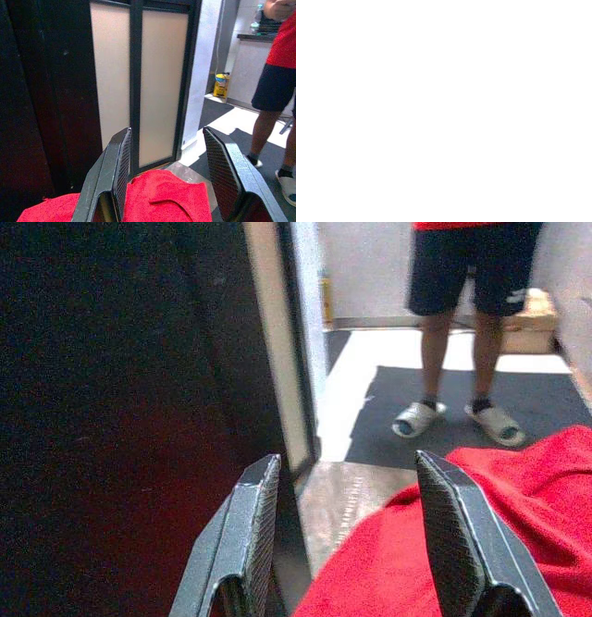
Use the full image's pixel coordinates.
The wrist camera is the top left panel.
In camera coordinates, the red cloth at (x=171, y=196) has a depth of 266 mm.
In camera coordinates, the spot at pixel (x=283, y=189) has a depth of 1011 mm.
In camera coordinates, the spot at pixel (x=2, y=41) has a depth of 273 mm.
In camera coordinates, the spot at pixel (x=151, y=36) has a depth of 827 mm.
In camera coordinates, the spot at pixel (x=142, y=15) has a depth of 765 mm.
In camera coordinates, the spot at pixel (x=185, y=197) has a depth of 256 mm.
